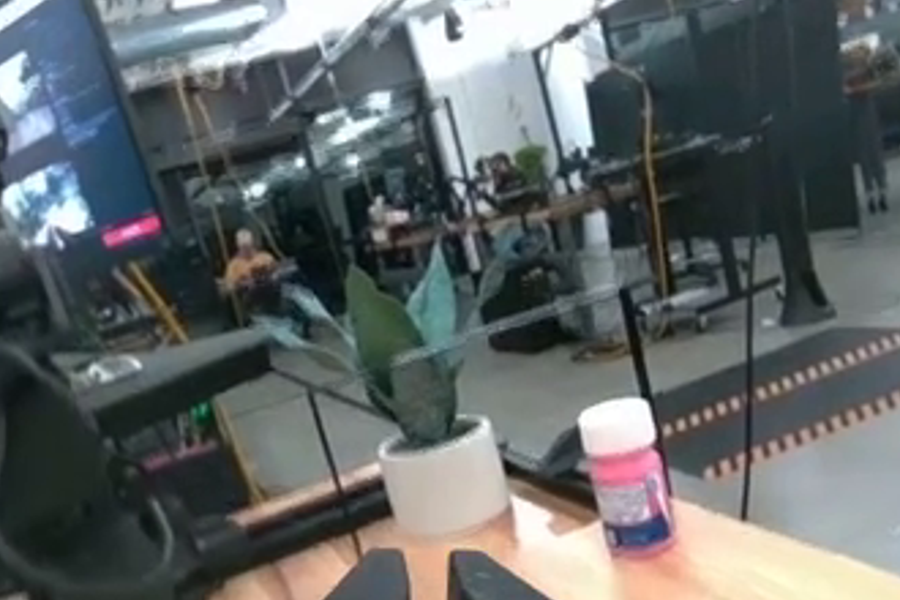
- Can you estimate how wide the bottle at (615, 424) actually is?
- 3.7 cm.
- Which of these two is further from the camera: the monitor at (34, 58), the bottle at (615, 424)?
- The monitor.
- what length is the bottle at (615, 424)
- 8.5 cm.
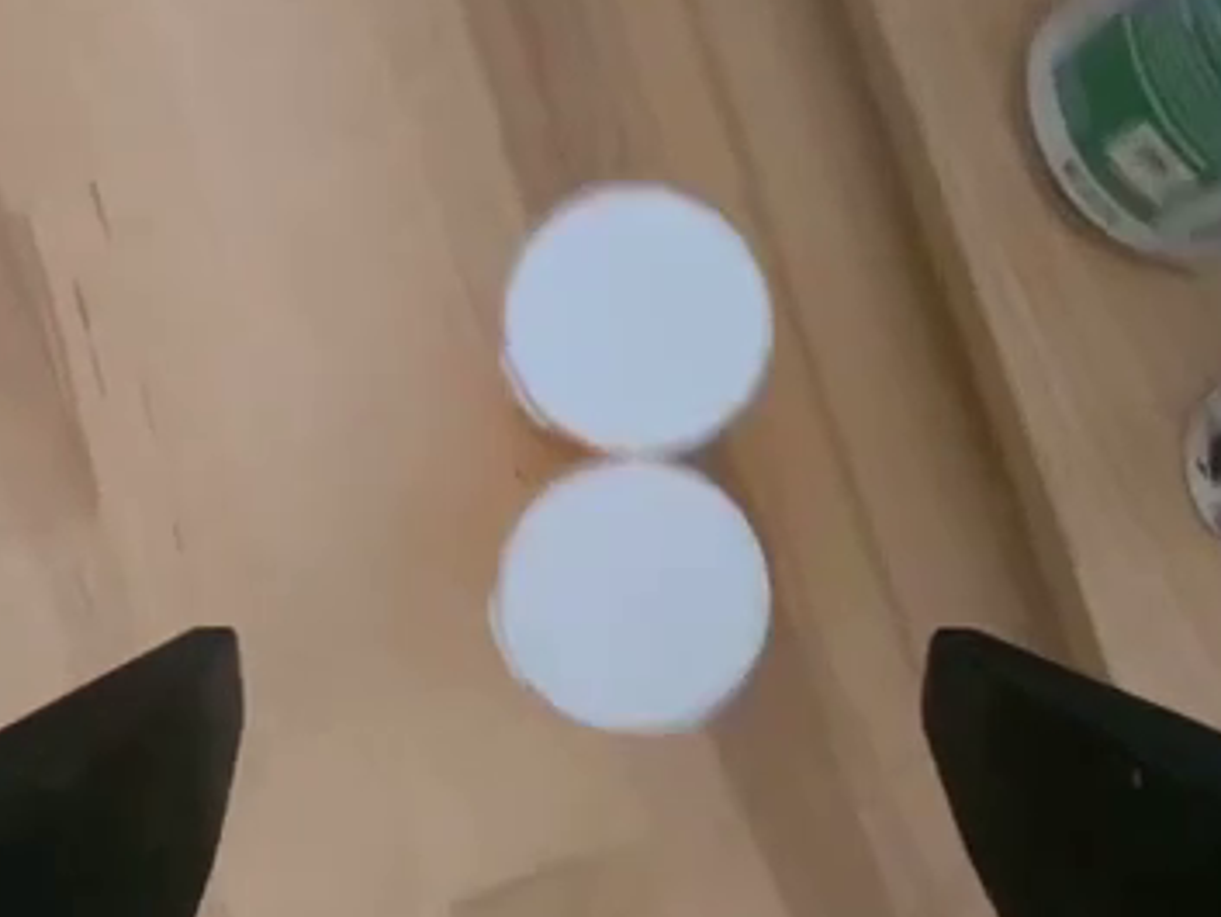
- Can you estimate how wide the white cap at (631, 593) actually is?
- 4.4 cm.
